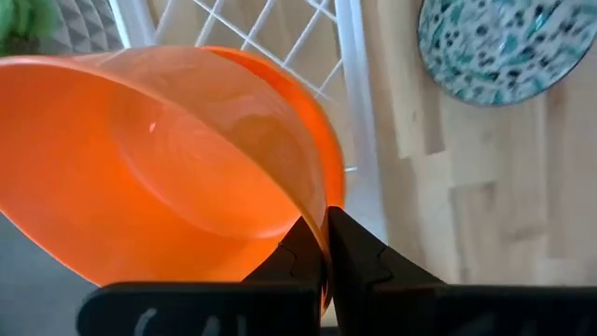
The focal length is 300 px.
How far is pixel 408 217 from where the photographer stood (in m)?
0.340

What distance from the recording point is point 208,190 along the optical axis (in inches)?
5.71

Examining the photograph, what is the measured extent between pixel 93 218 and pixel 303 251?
0.367 ft

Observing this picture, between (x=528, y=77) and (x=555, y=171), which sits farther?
(x=555, y=171)

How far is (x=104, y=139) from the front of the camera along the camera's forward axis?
0.130 metres

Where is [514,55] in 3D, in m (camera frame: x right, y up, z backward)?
(0.183, 0.099, -0.256)

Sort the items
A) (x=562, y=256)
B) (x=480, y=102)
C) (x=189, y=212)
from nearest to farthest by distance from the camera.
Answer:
(x=189, y=212)
(x=480, y=102)
(x=562, y=256)

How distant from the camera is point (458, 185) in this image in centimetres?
31.7

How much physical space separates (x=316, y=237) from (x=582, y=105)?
328mm

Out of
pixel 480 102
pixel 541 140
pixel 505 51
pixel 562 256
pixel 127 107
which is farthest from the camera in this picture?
pixel 562 256

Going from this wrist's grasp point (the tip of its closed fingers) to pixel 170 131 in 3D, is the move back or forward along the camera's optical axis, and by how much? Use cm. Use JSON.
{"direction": "forward", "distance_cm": 2.3}

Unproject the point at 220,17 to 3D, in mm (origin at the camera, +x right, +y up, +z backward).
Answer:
(-83, 159, -310)

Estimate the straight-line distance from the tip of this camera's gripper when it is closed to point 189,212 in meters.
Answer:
0.077

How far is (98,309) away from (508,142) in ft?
1.141

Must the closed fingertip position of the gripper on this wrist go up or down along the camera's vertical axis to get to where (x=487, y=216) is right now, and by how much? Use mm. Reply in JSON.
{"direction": "down", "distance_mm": 29}

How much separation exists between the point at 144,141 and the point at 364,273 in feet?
0.379

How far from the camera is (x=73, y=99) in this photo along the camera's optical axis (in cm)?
11.1

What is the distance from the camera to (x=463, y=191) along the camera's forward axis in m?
0.318

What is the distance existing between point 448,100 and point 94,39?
0.326 meters

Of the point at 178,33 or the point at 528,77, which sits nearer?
the point at 528,77

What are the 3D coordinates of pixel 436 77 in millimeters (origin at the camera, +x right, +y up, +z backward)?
(108, 75, -240)

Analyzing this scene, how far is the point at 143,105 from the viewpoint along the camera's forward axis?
0.125 m

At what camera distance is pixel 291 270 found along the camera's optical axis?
0.204ft

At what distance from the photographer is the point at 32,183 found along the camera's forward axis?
116 millimetres

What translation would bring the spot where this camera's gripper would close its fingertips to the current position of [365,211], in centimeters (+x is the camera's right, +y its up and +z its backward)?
(6.4, -2.8, -23.8)
